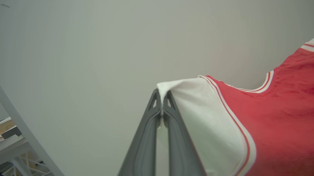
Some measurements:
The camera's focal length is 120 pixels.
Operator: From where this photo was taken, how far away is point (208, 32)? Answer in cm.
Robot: Point (208, 32) sits about 33 centimetres away.
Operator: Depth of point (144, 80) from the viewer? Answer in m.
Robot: It's roughly 0.29 metres from the lens.
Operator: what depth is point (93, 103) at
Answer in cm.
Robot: 31 centimetres.
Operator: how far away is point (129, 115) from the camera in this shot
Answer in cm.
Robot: Maybe 31 centimetres.
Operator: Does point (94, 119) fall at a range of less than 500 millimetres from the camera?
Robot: Yes.
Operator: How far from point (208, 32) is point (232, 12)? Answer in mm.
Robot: I'd say 85 millimetres.
